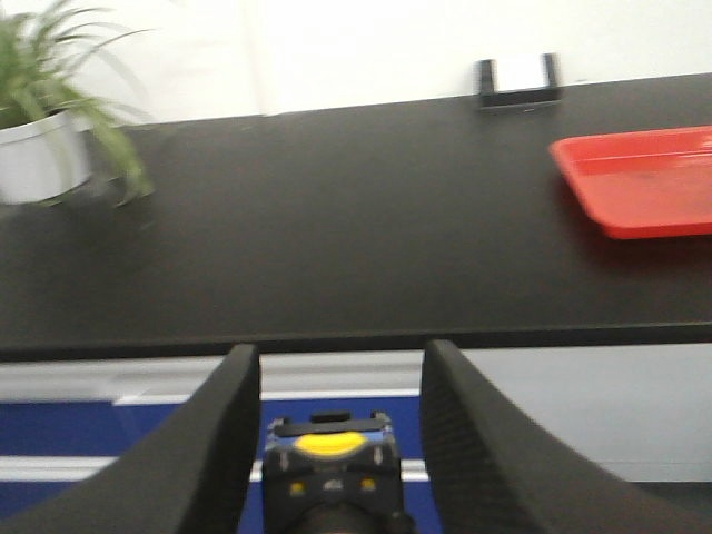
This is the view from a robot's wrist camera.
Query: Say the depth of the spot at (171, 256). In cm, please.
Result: 72.9 cm
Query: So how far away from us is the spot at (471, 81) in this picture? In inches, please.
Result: 44.9 in
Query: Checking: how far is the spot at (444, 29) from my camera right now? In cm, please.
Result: 109.2 cm
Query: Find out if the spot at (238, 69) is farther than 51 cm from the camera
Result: yep
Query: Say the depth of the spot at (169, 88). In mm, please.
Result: 1218 mm
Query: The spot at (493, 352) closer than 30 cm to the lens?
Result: nope
